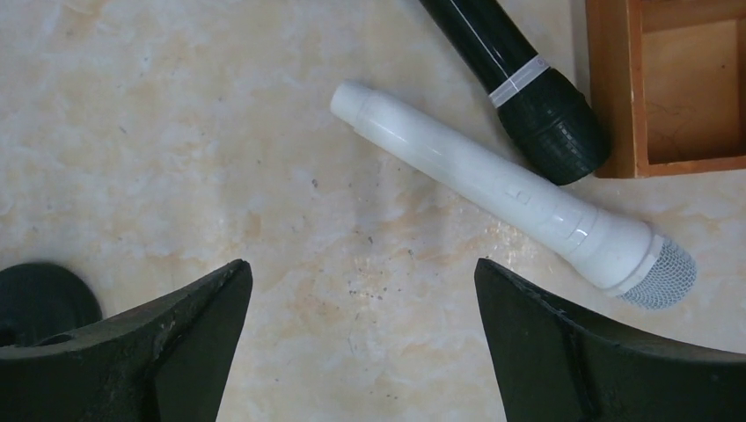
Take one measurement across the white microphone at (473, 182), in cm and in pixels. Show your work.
Physical span ≈ 22.7 cm
Edges: (333, 112), (689, 290)
Span in the image = √((689 − 333)² + (290 − 112)²) = 398 px
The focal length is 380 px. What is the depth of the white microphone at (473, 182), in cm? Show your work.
Distance = focal length × physical span / span in the image = 380 × 22.7 / 398 = 21.7 cm
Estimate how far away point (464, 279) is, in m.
0.263
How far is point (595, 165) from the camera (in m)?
0.209
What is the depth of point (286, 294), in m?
0.282
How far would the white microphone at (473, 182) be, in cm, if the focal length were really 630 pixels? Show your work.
Distance = focal length × physical span / span in the image = 630 × 22.7 / 398 = 35.9 cm
